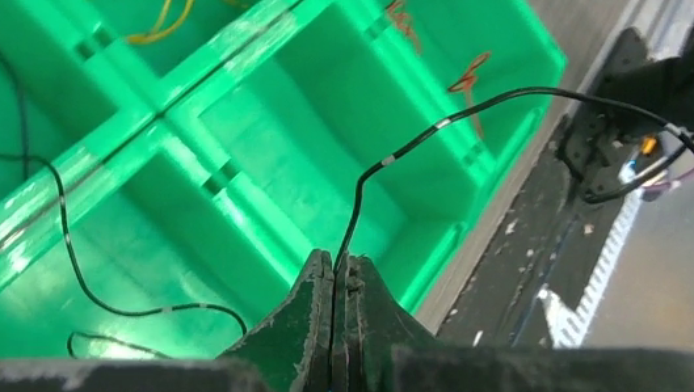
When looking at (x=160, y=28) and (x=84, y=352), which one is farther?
(x=160, y=28)

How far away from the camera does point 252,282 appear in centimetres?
26.9

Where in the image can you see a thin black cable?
(513,93)

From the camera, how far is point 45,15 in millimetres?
210

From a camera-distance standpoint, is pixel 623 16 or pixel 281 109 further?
pixel 623 16

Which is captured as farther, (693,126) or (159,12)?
(693,126)

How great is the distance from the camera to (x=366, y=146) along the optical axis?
13.97 inches

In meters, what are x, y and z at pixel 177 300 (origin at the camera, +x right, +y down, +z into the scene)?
(-0.088, 0.055, 0.298)

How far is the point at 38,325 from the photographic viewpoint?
10.33 inches

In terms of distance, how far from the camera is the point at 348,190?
0.366m

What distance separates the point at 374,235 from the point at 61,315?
0.188 metres

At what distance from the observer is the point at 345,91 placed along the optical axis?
33.0cm

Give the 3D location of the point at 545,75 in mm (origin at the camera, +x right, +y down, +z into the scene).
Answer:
(138, -84, 390)

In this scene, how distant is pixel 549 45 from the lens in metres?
0.378

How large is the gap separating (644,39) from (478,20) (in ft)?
0.971

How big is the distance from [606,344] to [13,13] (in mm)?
513

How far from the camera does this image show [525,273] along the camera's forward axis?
0.448 m

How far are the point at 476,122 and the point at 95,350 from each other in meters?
0.304
